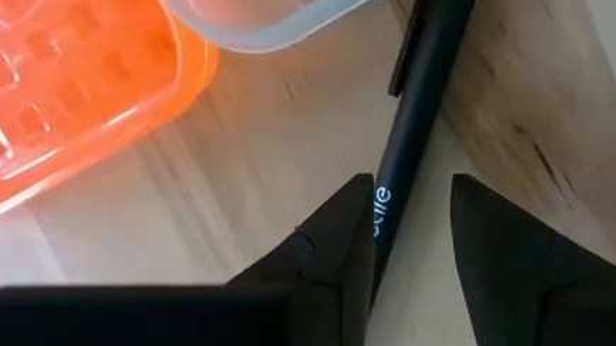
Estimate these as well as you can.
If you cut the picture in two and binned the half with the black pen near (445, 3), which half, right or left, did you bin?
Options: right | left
right
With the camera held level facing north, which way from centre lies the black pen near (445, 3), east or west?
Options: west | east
east
